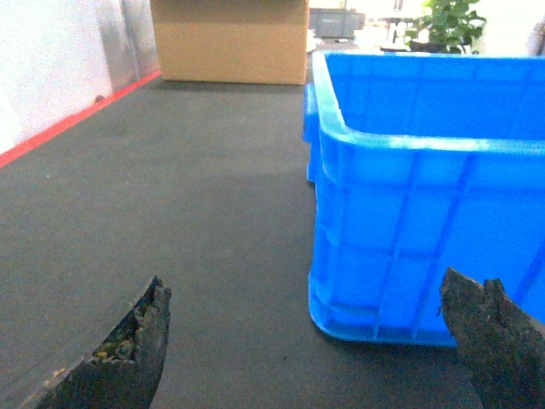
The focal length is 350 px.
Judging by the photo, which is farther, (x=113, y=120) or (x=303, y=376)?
(x=113, y=120)

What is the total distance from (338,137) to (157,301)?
0.130 metres

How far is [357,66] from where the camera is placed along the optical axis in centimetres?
45.7

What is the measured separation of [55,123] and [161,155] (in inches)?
13.74

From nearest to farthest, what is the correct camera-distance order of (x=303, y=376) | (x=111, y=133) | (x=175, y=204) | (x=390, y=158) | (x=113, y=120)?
(x=390, y=158) < (x=303, y=376) < (x=175, y=204) < (x=111, y=133) < (x=113, y=120)

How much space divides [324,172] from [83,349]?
0.169 metres

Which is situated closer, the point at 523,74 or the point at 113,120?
the point at 523,74

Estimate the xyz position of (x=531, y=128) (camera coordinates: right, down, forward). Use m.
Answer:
(0.355, -0.119, 0.484)

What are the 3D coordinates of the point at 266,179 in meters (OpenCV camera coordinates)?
(-0.020, -0.049, 0.513)

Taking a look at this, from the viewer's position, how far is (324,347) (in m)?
0.272

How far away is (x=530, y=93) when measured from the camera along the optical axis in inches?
18.13

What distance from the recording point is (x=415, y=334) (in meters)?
0.262

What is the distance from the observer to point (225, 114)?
80.3 cm

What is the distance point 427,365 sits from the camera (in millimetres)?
260

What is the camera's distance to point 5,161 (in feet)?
1.878

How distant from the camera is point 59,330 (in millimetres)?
283

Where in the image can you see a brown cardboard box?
[231,41]

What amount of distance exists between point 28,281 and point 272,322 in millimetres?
239
